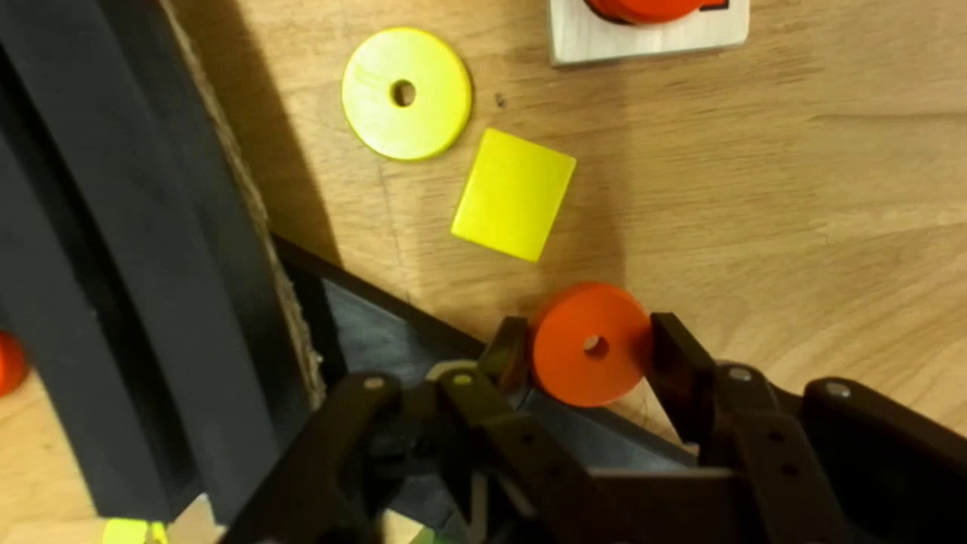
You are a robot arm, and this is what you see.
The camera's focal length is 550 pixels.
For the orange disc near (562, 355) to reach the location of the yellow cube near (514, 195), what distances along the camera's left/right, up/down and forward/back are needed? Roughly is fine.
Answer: 14 millimetres to the left, 45 millimetres up and 0 millimetres back
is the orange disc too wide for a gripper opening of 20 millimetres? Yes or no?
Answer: Yes
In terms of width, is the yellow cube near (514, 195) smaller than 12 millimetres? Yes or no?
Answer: No
